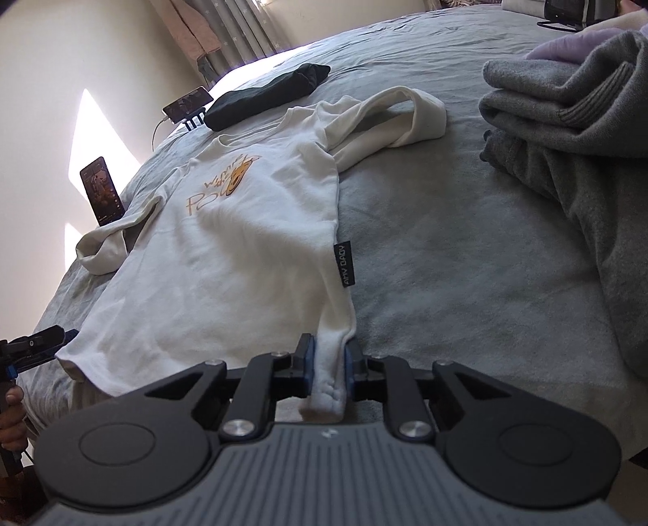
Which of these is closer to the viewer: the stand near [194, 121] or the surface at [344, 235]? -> the surface at [344, 235]
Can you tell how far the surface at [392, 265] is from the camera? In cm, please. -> about 19.5 cm
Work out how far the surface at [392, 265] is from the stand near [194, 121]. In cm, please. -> about 89.9 cm
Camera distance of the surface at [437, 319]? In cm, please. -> about 15.8 cm
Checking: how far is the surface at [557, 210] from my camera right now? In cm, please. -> about 16.5 cm
